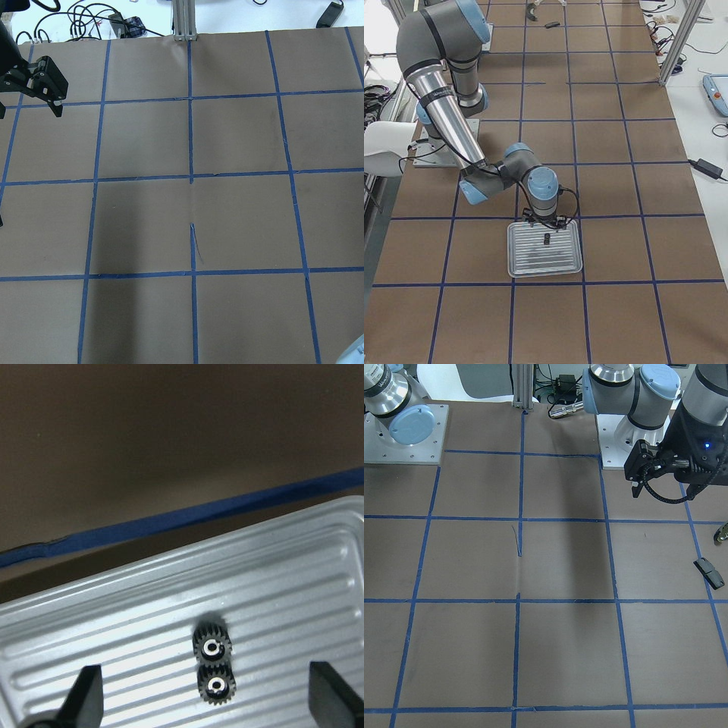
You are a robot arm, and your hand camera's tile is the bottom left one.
the tray near 328,592 vertical misalignment, end effector frame - 26mm up.
forward gripper travel left to the tray near 328,592 - 45mm.
the tray near 328,592 left or right of hand - Right.
